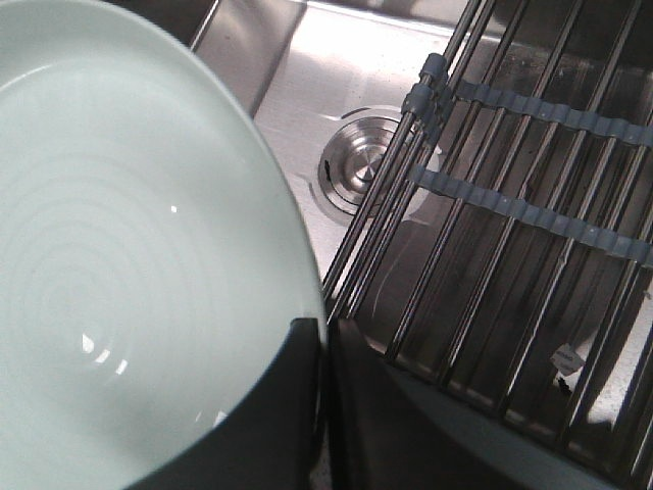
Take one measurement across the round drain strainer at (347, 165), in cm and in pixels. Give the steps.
Actual span ≈ 9.5 cm
Opposite edges: (330, 200), (372, 116)
Span in the image = √((372 - 330)² + (200 - 116)²) = 94 px
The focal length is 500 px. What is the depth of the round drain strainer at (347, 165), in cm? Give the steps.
Depth = focal length × actual span / span in the image = 500 × 9.5 / 94 = 50.5 cm
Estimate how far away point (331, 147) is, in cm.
51.2
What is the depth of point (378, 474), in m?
0.061
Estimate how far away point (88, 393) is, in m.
0.178
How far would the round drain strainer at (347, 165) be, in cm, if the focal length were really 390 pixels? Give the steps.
Depth = focal length × actual span / span in the image = 390 × 9.5 / 94 = 39.4 cm
